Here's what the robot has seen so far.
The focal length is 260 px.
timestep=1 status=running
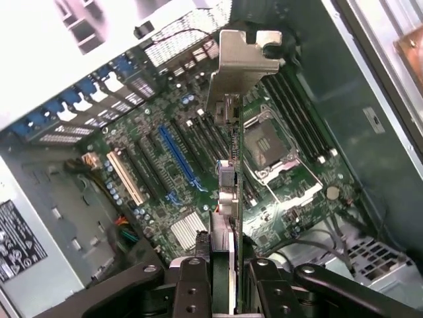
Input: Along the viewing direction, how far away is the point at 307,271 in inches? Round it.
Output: 4 inches
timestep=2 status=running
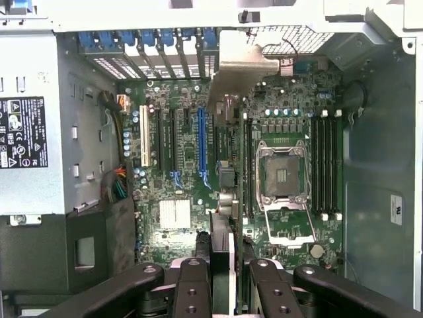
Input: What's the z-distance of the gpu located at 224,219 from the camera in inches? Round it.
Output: 6 inches
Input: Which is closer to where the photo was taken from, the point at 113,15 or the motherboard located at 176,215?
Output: The point at 113,15
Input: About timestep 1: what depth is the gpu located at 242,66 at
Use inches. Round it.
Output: 4 inches
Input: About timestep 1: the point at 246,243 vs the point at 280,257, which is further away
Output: The point at 280,257
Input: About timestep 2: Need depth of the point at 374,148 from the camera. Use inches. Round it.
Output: 12 inches
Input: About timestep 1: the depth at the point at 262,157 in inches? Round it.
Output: 15 inches
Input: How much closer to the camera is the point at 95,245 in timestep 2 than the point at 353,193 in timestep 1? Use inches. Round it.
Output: 5 inches
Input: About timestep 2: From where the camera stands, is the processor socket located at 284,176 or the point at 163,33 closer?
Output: The point at 163,33
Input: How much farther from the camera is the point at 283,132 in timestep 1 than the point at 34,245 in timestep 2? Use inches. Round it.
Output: 6 inches
